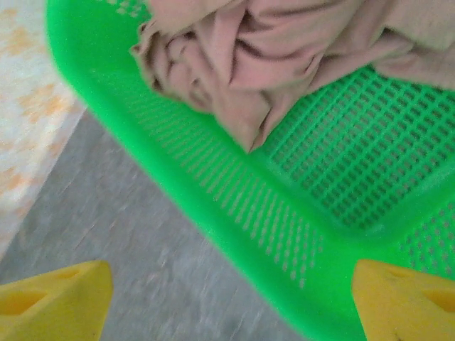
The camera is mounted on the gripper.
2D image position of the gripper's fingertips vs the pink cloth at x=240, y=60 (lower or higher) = lower
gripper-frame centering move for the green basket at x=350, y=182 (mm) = right by 99, then down by 39
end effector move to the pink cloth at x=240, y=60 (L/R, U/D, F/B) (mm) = right by 7, then up by 55, then forward by 139
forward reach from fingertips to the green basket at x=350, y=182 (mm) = 133
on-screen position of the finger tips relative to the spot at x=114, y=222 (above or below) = below
